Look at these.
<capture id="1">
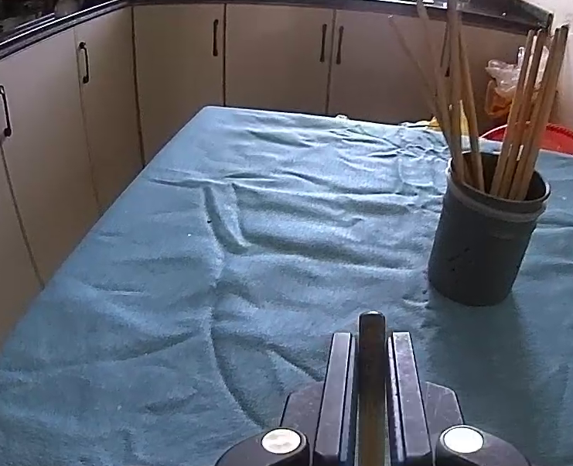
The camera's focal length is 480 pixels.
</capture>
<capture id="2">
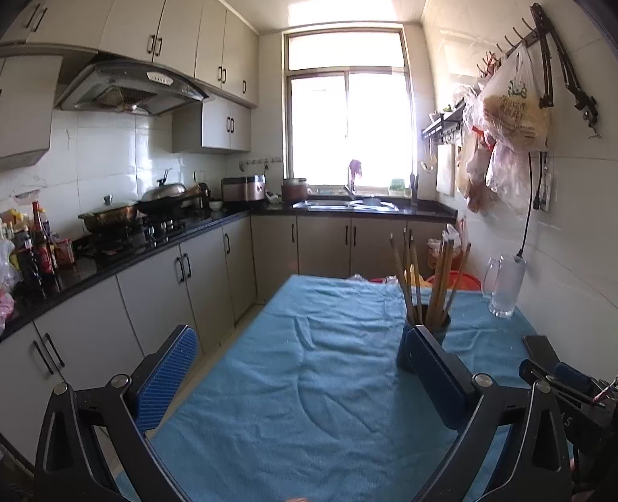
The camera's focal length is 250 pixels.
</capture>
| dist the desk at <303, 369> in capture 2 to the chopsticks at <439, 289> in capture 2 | 274 mm |
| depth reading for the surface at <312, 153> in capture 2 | 2166 mm |
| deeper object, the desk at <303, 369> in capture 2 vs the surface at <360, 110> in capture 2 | the surface at <360, 110> in capture 2 |
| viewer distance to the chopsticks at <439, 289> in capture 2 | 391 mm |
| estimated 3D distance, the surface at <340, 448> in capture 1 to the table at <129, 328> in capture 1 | 283 mm |
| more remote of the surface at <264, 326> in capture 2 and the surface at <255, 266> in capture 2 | the surface at <255, 266> in capture 2 |
